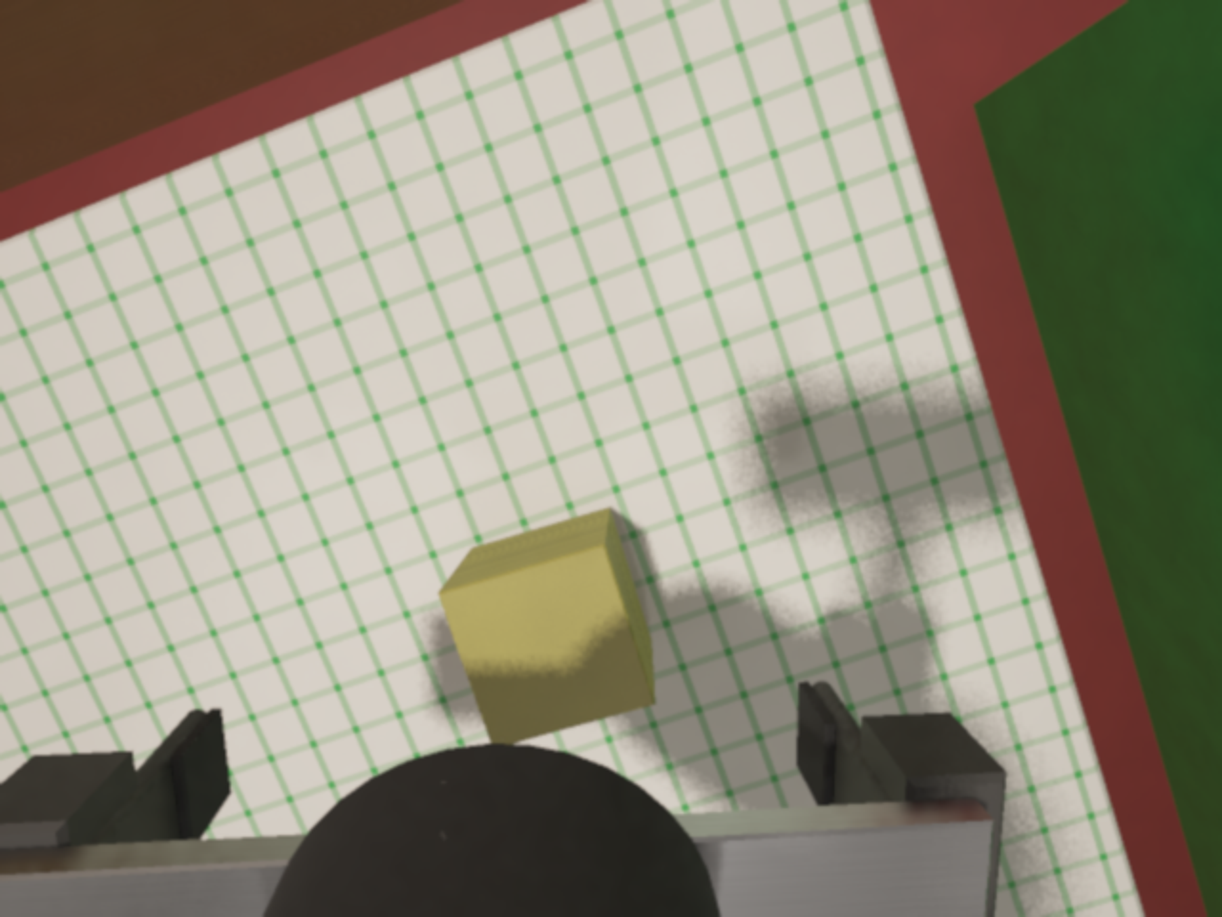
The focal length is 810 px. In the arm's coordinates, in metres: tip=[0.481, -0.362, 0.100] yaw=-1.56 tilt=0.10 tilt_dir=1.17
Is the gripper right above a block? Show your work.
Block: at (550, 629)
Where the gripper would land: (548, 630)
Gap right in the image ~ 0.001 m
Gap up in the image ~ 0.000 m
Image right, in the arm's axes = (cos(yaw), sin(yaw)) = (cos(-1.56), sin(-1.56)) = (0.011, -1.000)
Image up, in the arm's axes = (-sin(yaw), cos(yaw)) = (1.000, 0.011)
Move = gap right * image right + gap up * image up = 0.001 * (0.011, -1.000) + 0.000 * (1.000, 0.011) = (0.000, -0.001) m
Goal = tip + move = (0.481, -0.362) + (0.000, -0.001) = (0.481, -0.363) m
Distance to move = sqrt(0.000**2 + (-0.001)**2) = 0.001 m
Lined up (within 0.02 m)? 0.001 < 0.02, so yes
